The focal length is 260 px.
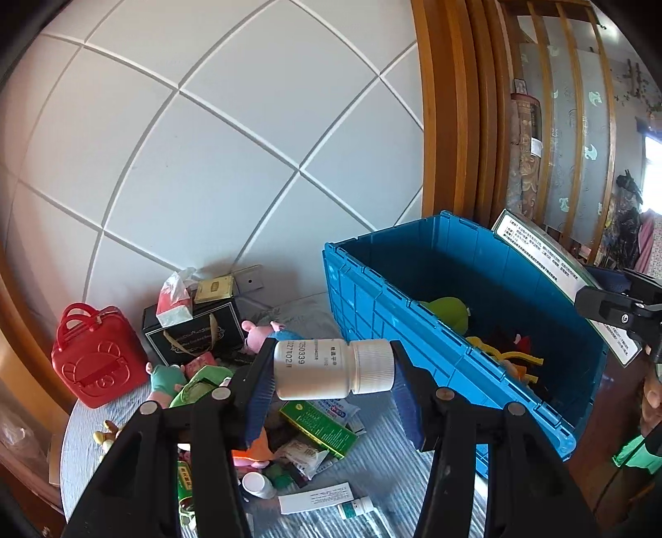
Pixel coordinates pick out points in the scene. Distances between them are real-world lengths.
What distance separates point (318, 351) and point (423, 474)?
1.572ft

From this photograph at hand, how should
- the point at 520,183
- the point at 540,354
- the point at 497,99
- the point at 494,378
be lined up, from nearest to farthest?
the point at 494,378 → the point at 540,354 → the point at 497,99 → the point at 520,183

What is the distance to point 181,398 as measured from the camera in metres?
0.395

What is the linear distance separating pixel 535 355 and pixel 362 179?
2.415 feet

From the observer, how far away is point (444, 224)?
68.1 cm

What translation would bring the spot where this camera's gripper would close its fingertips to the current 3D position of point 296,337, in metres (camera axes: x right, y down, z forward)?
(-0.084, 0.105, 0.476)

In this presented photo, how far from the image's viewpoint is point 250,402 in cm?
7.2

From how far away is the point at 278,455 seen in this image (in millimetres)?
419

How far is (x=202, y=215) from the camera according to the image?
61.0cm

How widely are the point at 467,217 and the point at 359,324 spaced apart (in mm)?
674

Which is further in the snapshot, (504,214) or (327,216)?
(327,216)

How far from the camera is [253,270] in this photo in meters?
0.749

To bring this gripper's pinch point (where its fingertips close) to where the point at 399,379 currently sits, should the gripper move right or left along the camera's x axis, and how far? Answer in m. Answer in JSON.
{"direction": "right", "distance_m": 0.027}

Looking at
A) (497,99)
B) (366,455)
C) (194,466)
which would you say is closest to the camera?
(194,466)

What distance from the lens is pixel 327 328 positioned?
75.0 centimetres

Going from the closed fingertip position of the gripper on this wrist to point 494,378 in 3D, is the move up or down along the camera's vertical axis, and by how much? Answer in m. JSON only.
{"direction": "down", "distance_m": 0.080}

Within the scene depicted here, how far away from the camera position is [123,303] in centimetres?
59.0

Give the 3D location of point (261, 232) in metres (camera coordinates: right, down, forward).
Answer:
(-0.201, -0.139, 0.712)

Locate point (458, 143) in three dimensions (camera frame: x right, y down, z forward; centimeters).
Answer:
(44.8, -47.9, 71.3)

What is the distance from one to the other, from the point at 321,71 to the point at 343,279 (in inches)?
23.37

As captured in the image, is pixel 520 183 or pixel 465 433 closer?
pixel 465 433

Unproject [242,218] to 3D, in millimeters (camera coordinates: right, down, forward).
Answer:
(-245, -174, 666)

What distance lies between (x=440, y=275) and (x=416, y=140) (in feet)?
1.620

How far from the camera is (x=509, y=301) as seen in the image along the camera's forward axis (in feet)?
1.771

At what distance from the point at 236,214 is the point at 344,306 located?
393 mm

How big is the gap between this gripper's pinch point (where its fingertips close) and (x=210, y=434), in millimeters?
83

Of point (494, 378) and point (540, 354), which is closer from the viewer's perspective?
point (494, 378)
